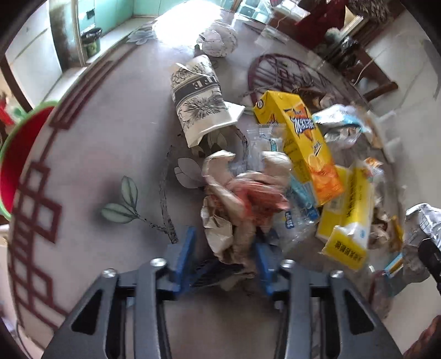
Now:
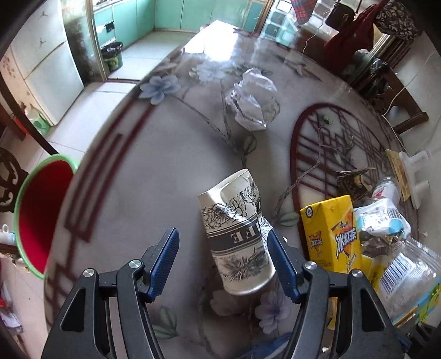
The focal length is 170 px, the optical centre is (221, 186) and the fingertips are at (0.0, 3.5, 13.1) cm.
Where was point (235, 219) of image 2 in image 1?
[196, 73]
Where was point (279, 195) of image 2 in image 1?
[238, 94]
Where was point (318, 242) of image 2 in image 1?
[274, 124]
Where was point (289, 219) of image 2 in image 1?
[249, 110]
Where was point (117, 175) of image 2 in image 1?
[103, 84]
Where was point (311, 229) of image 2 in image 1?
[265, 118]
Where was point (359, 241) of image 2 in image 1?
[319, 133]
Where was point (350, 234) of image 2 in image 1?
[306, 122]
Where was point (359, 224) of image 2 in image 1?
[315, 119]
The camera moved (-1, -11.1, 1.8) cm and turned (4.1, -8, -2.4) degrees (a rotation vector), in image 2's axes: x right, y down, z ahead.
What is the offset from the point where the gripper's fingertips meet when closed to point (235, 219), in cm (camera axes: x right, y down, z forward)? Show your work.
Same point in image 1: (196, 73)
Lens distortion: too large to triangulate
Estimated depth ≈ 11.3 cm
Right of the camera = (x − centre x) × depth / focal length = (235 − 221) × 11.3 / 170 = 0.9 cm
Down from the camera = (y − centre y) × depth / focal length = (219 − 186) × 11.3 / 170 = 2.2 cm
From the fingertips = (right, down, depth) − fingertips = (0.9, 2.2, 11.3) − (0.0, 3.5, 13.1) = (0.9, -1.3, -1.8) cm
Between the fingers? maybe
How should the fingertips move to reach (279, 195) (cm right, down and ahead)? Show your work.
Same point in image 1: (238, 94)
Lens distortion: too large to triangulate
Estimated depth ≈ 17.9 cm
Right of the camera ≈ 6.4 cm
Down from the camera ≈ 1.0 cm
From the fingertips = (right, down, depth) − fingertips = (6.4, 1.0, 17.9) − (0.0, 3.5, 13.1) = (6.4, -2.5, 4.8) cm
Between the fingers? no
